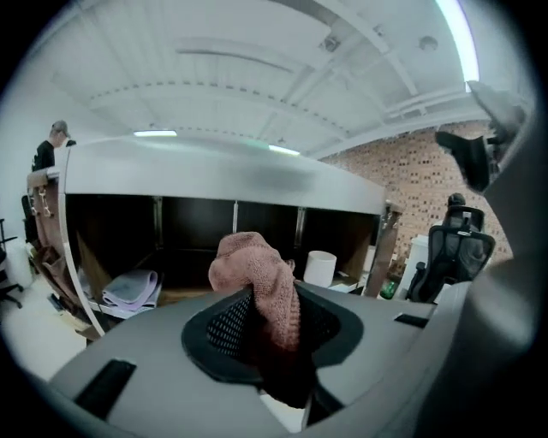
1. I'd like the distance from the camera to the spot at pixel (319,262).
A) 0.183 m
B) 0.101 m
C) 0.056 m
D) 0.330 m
D
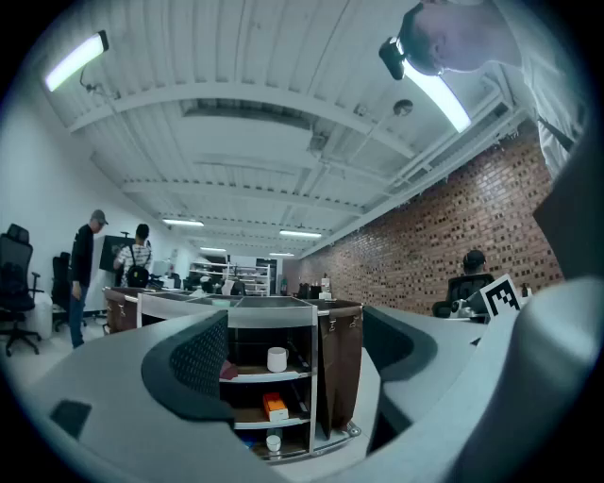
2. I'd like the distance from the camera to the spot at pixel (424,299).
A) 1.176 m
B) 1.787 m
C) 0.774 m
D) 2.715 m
B
